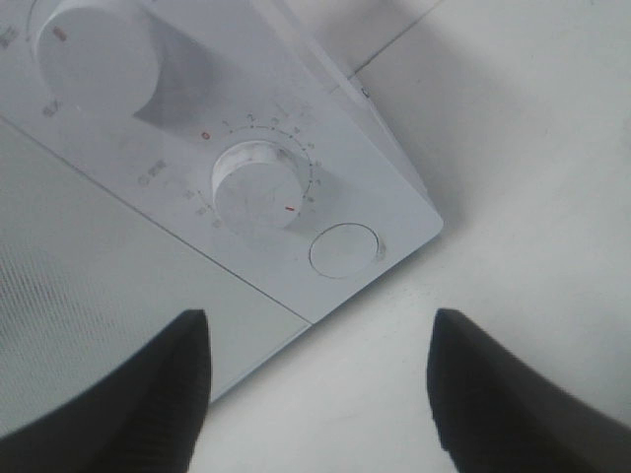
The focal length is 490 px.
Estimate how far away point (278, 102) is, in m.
0.193
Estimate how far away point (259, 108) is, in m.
0.193
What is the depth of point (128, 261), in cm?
22.8
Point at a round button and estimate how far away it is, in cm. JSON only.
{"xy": [343, 249], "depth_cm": 24.3}
